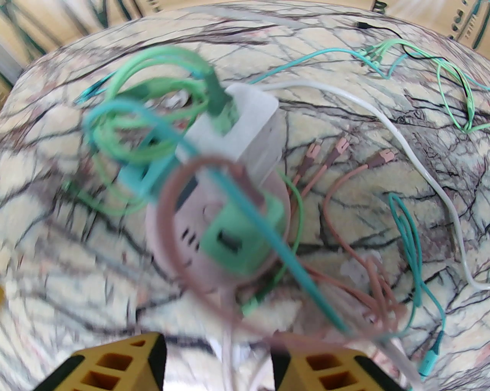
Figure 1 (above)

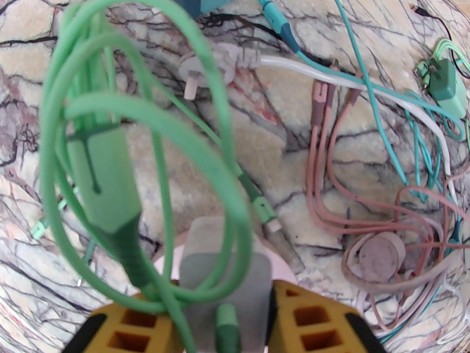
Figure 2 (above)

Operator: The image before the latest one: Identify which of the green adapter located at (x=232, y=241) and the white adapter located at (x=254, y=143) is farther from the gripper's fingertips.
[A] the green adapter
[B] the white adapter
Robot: B
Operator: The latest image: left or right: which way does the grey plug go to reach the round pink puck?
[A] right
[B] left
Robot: A
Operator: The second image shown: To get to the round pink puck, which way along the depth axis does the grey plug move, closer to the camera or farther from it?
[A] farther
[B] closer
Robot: A
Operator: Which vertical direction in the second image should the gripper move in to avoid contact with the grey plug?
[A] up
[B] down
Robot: B
